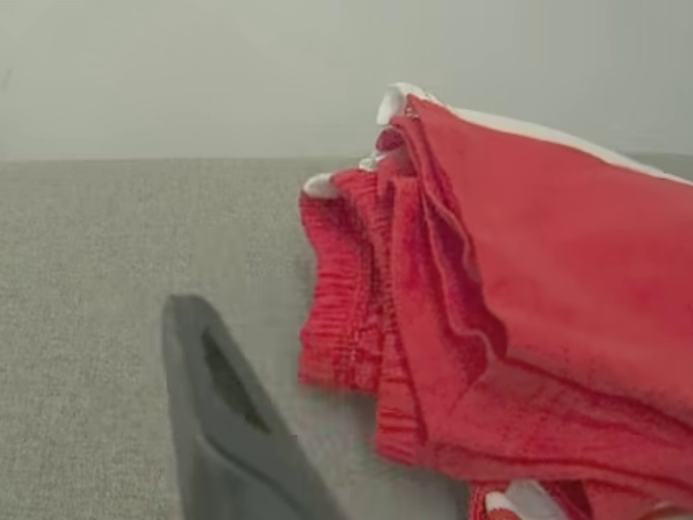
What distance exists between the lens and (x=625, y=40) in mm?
628

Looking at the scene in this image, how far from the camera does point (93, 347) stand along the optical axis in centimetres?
28.1

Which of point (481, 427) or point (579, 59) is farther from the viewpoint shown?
point (579, 59)

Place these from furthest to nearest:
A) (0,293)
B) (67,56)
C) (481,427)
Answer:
(67,56) > (0,293) > (481,427)

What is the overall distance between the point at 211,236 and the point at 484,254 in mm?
154

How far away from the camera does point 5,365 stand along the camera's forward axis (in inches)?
10.41

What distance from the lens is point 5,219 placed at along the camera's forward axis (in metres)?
0.358

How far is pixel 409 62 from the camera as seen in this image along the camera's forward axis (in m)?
0.606

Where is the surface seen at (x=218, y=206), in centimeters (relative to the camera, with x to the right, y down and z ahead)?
(-6.1, -2.6, 39.3)

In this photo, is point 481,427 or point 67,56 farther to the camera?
point 67,56

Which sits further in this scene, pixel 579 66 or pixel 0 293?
pixel 579 66

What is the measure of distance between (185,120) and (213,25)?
0.070 metres

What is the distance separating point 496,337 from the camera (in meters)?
0.226

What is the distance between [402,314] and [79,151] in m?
0.417

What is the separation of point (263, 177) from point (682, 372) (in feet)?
0.806

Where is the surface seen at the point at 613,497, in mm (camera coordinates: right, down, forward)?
(65, 61, 230)

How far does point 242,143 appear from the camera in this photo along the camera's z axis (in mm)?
609

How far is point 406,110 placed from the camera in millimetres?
306

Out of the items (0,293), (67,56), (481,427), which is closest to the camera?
(481,427)

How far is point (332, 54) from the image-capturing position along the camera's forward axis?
592 mm

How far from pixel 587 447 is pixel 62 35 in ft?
1.505

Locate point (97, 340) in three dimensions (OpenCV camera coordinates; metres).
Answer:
(-0.089, 0.029, 0.284)

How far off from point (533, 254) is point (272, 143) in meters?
0.385
